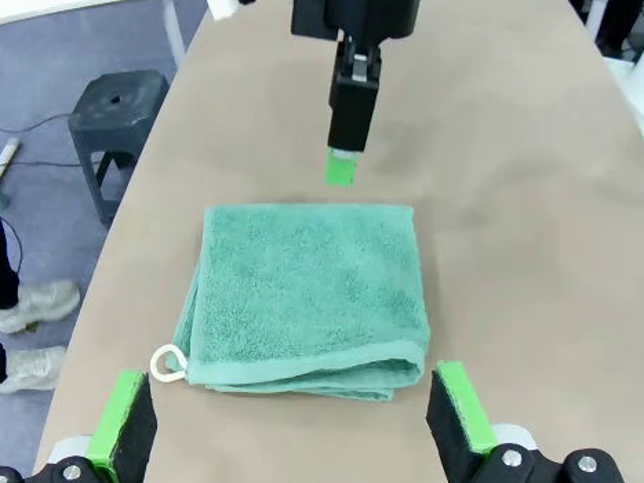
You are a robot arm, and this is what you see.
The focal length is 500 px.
The camera is separated from the point at 171,11 by 112.0 cm.
The camera is separated from the point at 190,406 by 36.0 cm.
The camera is separated from the point at 111,215 by 154.8 cm.
The camera is separated from the point at 202,393 by 36.6 cm.
The camera is separated from the point at 506,204 by 46.5 cm.
The camera is separated from the point at 134,301 by 41.6 cm.
The depth of the point at 79,365 is 38.0 cm.
